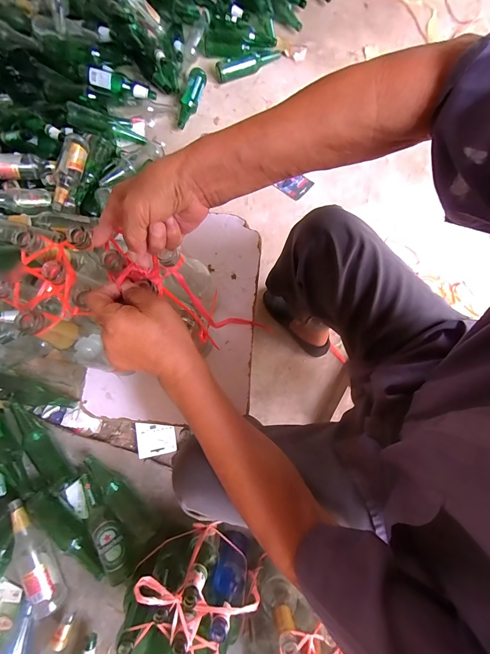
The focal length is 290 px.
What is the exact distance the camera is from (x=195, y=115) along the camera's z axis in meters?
1.054

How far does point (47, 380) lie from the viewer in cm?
81.0

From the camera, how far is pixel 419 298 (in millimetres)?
429

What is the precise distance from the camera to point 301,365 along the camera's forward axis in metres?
0.835

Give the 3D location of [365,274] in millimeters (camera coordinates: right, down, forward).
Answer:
(178, -77, 421)

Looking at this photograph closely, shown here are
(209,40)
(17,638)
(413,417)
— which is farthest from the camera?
(209,40)

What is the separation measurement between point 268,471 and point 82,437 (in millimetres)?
680

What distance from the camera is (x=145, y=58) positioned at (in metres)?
1.054

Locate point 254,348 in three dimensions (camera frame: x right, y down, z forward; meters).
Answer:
(0.029, 0.063, 0.834)

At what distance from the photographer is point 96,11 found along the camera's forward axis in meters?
0.929

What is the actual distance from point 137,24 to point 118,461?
4.960 ft

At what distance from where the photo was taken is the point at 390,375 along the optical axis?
0.426 metres

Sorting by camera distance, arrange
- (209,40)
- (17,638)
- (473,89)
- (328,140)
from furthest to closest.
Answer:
(209,40), (17,638), (328,140), (473,89)

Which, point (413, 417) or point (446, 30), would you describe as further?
point (446, 30)

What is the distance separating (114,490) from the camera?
0.704 m

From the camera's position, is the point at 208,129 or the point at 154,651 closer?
the point at 154,651

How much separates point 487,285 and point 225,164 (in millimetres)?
916

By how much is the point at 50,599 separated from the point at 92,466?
27.1cm

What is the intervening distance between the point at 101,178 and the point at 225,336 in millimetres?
739

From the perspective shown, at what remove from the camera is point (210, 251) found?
61.4 cm

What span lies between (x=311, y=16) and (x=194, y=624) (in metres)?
1.922

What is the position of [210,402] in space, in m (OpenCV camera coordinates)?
(-0.036, 0.079, 0.298)

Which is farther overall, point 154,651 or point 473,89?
point 154,651
